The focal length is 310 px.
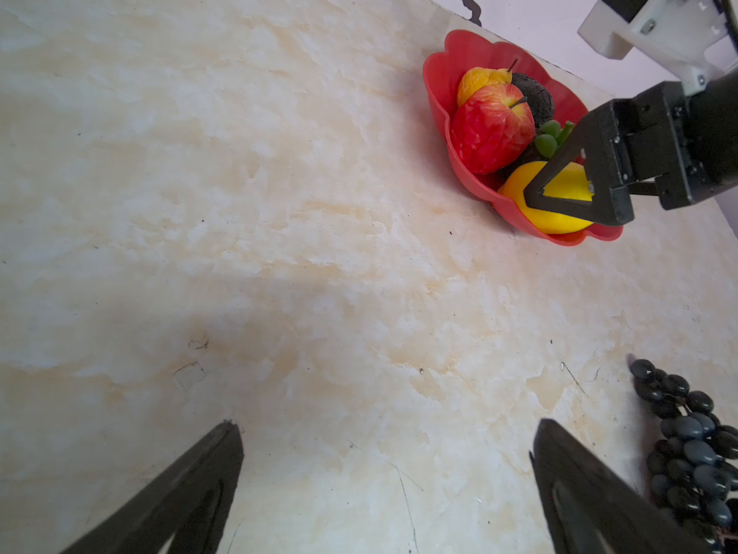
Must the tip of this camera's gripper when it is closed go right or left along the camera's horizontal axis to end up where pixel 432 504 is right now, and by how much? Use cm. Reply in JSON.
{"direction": "right", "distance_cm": 3.5}

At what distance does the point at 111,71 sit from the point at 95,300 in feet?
0.508

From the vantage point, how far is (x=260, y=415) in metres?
0.178

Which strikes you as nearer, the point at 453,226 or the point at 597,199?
the point at 597,199

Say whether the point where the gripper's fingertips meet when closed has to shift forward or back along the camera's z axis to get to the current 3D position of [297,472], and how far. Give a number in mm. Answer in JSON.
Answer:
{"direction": "forward", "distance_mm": 78}

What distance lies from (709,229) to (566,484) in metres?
0.671

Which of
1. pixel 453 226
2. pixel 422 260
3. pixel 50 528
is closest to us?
pixel 50 528

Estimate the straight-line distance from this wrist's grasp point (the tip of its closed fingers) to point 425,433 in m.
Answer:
0.125

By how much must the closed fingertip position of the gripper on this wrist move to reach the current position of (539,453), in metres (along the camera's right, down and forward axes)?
(0.046, 0.002, -0.005)

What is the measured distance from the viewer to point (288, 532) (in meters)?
0.165

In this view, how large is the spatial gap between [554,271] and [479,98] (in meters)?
0.176

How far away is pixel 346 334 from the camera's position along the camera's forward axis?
0.692ft

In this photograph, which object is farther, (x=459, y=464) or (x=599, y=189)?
(x=459, y=464)

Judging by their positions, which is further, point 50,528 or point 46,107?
point 46,107

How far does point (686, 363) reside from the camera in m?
0.336

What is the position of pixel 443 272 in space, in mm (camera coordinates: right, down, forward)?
(63, -4, 258)

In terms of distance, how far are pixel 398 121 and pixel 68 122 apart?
246mm

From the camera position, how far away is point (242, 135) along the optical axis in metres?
0.236

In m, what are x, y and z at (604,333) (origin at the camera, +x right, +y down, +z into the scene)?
(0.239, 0.053, 0.304)

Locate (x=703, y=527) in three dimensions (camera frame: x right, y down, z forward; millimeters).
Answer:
(234, 164, 212)

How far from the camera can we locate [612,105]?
170mm

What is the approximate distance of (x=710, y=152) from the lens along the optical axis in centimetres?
16.3

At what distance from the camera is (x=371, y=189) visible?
0.857ft

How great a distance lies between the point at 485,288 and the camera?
0.884 feet

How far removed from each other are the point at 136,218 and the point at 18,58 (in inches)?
4.83

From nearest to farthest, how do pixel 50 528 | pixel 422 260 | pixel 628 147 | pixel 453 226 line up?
pixel 50 528 → pixel 628 147 → pixel 422 260 → pixel 453 226

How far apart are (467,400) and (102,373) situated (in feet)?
0.710
